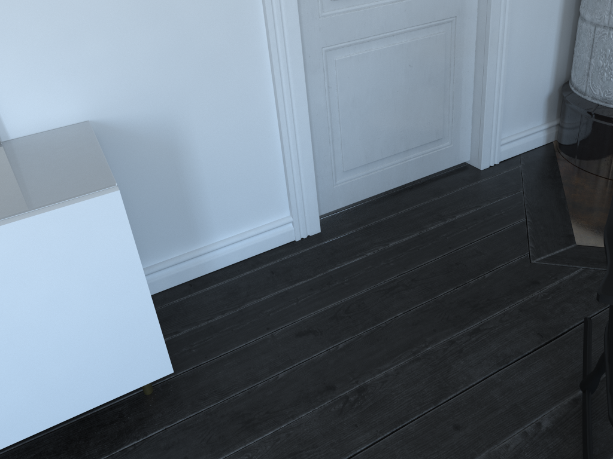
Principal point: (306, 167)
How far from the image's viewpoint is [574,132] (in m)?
2.55

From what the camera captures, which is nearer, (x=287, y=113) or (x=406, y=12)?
(x=287, y=113)

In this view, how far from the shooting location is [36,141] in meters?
8.49

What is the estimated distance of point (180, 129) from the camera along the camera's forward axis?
1.86 meters

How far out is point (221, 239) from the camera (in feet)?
6.90

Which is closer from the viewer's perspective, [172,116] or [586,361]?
[586,361]

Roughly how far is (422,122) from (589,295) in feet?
3.32

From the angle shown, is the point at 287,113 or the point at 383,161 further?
the point at 383,161

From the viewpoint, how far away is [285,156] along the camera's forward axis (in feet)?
6.78

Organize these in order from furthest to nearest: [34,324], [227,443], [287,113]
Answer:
1. [287,113]
2. [227,443]
3. [34,324]

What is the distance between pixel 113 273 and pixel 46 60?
2.32 feet

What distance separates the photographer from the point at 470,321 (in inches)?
68.9

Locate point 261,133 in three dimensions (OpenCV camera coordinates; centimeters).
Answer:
(-17, -13, 201)

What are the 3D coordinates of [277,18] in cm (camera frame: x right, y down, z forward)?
(-10, -52, 184)

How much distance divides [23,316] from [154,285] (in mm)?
776

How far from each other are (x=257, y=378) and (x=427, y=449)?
539mm

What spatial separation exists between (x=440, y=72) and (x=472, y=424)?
58.7 inches

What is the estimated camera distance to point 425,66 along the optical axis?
2.34m

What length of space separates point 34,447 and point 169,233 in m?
0.78

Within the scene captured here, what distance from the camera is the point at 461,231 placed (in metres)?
2.20

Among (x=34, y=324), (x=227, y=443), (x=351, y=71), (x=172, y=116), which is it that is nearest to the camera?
(x=34, y=324)

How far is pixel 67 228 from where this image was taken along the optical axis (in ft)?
4.01

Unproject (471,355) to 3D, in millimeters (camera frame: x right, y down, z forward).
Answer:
(508, 582, 1625)
